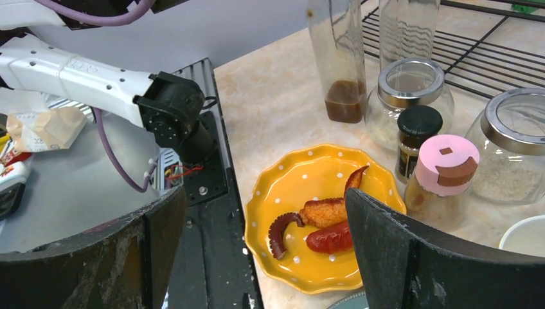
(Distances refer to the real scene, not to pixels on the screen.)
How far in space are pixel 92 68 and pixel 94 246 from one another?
0.378 m

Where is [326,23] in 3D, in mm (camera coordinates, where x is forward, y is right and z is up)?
(312, 61, 150)

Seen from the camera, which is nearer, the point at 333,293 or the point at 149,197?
the point at 333,293

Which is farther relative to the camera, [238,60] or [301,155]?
[238,60]

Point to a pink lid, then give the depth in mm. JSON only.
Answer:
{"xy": [446, 167], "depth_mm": 237}

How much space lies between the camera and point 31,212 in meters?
0.535

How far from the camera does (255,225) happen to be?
36.3cm

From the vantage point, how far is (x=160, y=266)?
0.114 meters

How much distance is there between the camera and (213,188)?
16.88 inches

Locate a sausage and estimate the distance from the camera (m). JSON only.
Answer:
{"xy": [329, 238], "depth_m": 0.302}

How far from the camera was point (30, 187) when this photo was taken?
585mm

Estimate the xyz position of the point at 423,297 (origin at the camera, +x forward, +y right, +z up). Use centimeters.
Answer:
(7.5, 4.1, -3.8)

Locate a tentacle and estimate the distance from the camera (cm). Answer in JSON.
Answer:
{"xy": [279, 232], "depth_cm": 34.0}

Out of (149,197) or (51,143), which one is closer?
(149,197)

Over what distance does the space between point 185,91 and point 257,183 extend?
0.533ft

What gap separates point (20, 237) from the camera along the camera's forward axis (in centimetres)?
50.3

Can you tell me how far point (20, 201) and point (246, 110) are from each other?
1.645ft

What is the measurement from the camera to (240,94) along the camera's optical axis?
1.850 ft

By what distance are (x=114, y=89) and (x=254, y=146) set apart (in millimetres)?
218

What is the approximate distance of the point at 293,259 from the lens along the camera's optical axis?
328mm
